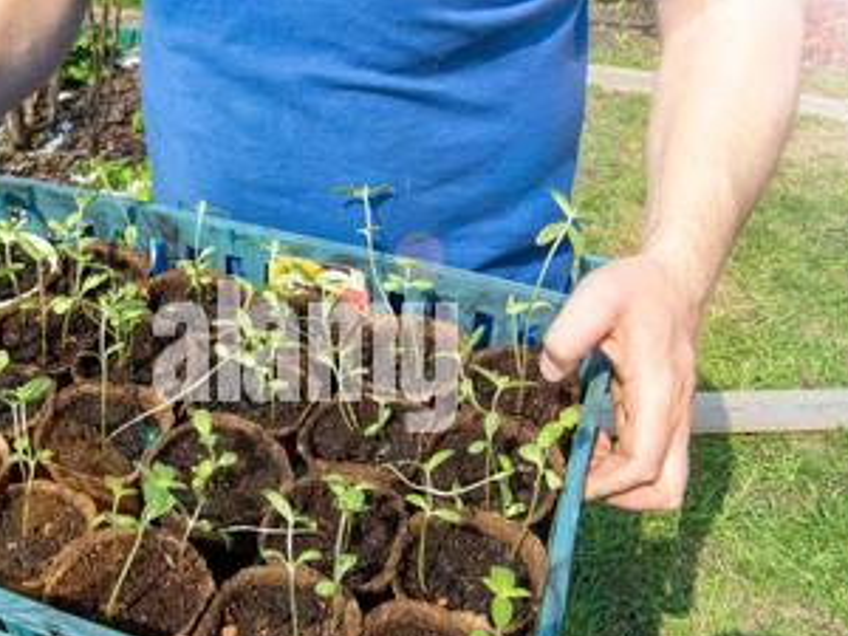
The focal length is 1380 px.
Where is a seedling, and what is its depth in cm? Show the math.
Location: (535, 303)
Endpoints: (518, 371), (572, 204)
Apparent size = √((572 − 518)² + (371 − 204)²) = 176 px
Real size ≈ 9.0 cm
Depth = focal length × real size ÷ apparent size = 1380 × 9.0 ÷ 176 = 70.6 cm
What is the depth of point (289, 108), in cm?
74.5
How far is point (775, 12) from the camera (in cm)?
64.5
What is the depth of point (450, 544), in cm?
68.9
